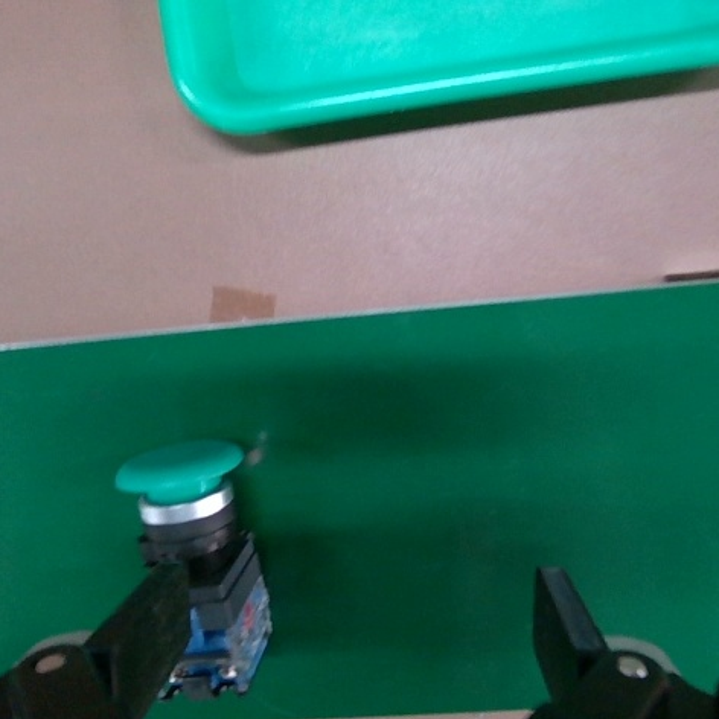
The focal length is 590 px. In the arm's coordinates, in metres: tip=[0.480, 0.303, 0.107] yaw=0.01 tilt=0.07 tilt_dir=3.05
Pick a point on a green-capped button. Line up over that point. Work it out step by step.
Green-capped button: at (180, 472)
Where the gripper would land: (381, 526)
Offset right in the picture ≈ -0.059 m
Offset up in the picture ≈ 0.026 m
Picture right, in the arm's axes = (cos(yaw), sin(yaw)) = (cos(0.01), sin(0.01)) = (1.000, 0.010)
Picture up, in the arm's axes = (-sin(yaw), cos(yaw)) = (-0.010, 1.000)
Move = offset right × picture right + offset up × picture up = -0.059 × (1.000, 0.010) + 0.026 × (-0.010, 1.000) = (-0.059, 0.025) m
Target = tip + move = (0.480, 0.303) + (-0.059, 0.025) = (0.421, 0.328) m
Length of the move = √((-0.059)² + 0.025²) = 0.064 m
Lined up already (within 0.02 m)? 0.064 ≥ 0.02, so no
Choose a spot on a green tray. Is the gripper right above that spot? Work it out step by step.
Green tray: at (258, 64)
Where the gripper would land: (381, 526)
Offset right in the picture ≈ -0.055 m
Offset up in the picture ≈ 0.180 m
Picture right, in the arm's axes = (cos(yaw), sin(yaw)) = (cos(0.01), sin(0.01)) = (1.000, 0.010)
Picture up, in the arm's axes = (-sin(yaw), cos(yaw)) = (-0.010, 1.000)
Move = offset right × picture right + offset up × picture up = -0.055 × (1.000, 0.010) + 0.180 × (-0.010, 1.000) = (-0.057, 0.179) m
Target = tip + move = (0.480, 0.303) + (-0.057, 0.179) = (0.423, 0.482) m
Length of the move = √((-0.057)² + 0.179²) = 0.188 m
Lined up (within 0.02 m)? 0.188 ≥ 0.02, so no
